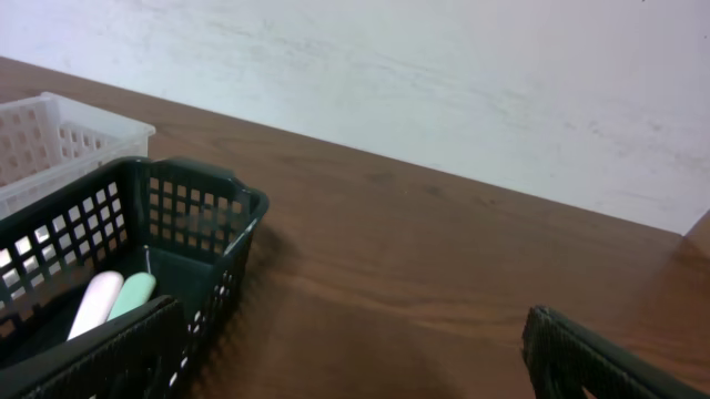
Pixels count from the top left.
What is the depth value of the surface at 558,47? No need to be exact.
approximately 0.51 m
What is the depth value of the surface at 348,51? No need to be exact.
approximately 0.55 m
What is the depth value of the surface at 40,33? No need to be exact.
approximately 0.59 m
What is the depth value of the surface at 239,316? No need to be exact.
approximately 0.29 m
